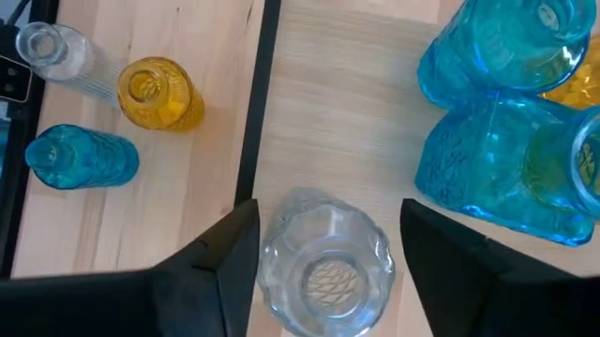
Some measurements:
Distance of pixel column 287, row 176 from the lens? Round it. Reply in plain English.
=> The depth is 23 centimeters.
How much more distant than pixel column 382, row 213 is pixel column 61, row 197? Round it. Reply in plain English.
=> Approximately 13 centimeters.
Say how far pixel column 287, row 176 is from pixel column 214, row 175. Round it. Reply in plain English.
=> Close to 17 centimeters.
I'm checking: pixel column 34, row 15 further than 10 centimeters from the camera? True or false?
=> True.
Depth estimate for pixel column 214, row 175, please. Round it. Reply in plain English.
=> Roughly 37 centimeters from the viewpoint.
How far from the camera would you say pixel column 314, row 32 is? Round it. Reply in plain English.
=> Roughly 23 centimeters from the viewpoint.
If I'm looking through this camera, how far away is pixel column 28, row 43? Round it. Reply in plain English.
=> Roughly 24 centimeters.
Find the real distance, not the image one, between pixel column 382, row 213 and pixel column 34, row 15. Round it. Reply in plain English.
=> Roughly 46 centimeters in a straight line.
